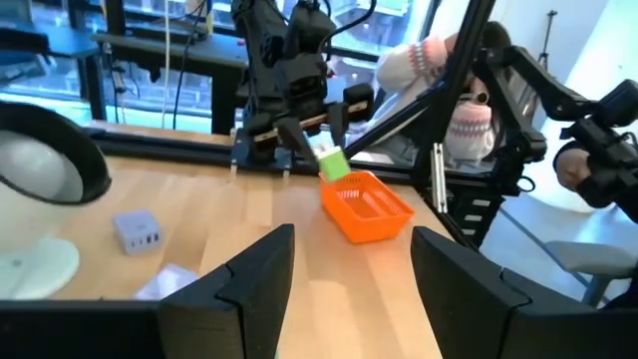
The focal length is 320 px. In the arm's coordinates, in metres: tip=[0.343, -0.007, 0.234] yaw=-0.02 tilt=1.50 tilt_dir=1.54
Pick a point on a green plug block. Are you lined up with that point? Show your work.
Green plug block: at (331, 159)
Spot straight below the gripper: below the image
Gap right in the image ≈ 0.014 m
Gap up in the image ≈ 0.290 m
Image right, in the arm's axes = (cos(yaw), sin(yaw)) = (cos(-0.02), sin(-0.02)) = (1.000, -0.020)
Image up, in the arm's axes = (-sin(yaw), cos(yaw)) = (0.020, 1.000)
Move = gap right · image right + gap up · image up = 0.014 · (1.000, -0.020) + 0.290 · (0.020, 1.000) = (0.020, 0.290) m
New position = tip + move = (0.343, -0.007) + (0.020, 0.290) = (0.363, 0.283) m
Distance to move = √(0.020² + 0.290²) = 0.291 m
Lined up (within 0.02 m)? 0.291 ≥ 0.02, so no
